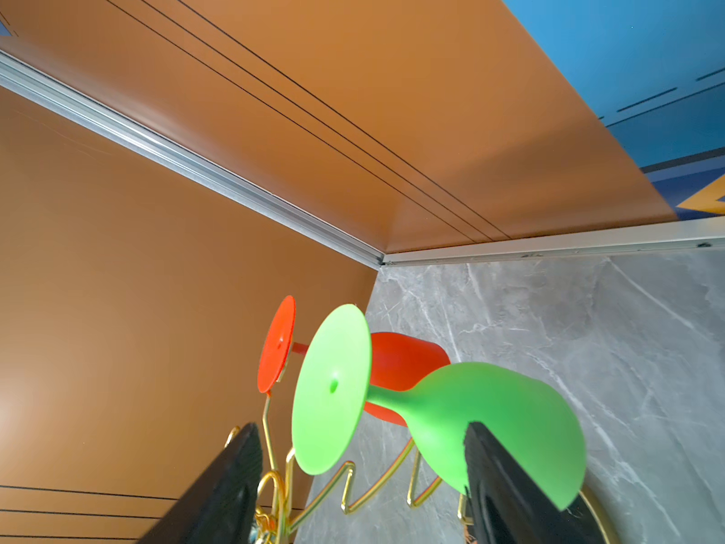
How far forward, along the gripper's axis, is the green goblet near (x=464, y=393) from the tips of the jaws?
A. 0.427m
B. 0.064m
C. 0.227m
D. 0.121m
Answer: B
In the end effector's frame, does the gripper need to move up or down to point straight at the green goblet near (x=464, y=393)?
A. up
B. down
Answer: B
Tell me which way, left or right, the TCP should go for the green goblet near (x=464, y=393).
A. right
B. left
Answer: A
